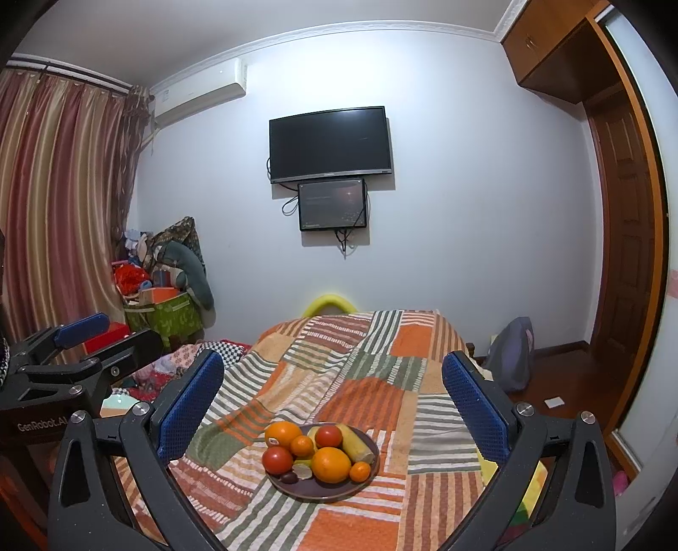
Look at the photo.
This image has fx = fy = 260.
What's the z-distance of the spot at pixel <374, 119> from the camera?
~130 cm

please estimate depth for the spot at pixel <173, 100>
~139 cm

distance from camera to the spot at pixel <176, 131>?
~158 cm

